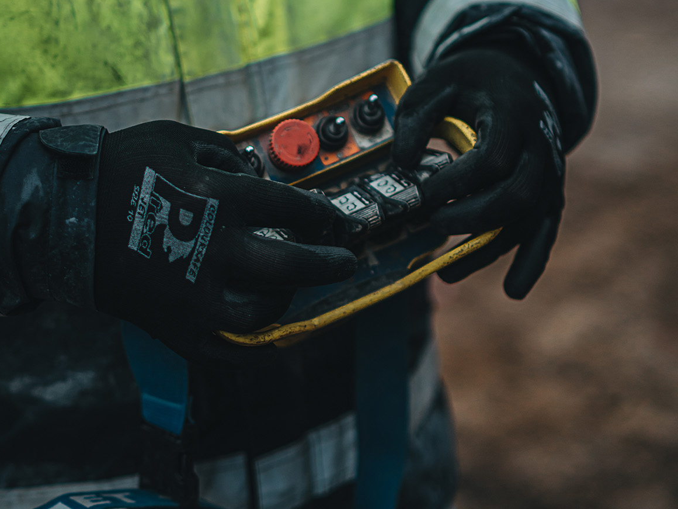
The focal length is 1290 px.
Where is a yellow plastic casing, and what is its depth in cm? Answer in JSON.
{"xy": [419, 263], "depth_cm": 84.1}
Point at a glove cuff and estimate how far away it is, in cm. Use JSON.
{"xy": [73, 212], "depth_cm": 75.2}
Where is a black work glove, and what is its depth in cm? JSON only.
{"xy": [202, 239], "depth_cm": 74.5}
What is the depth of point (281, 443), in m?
0.89
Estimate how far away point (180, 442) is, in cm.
81.4
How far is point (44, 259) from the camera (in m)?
0.75
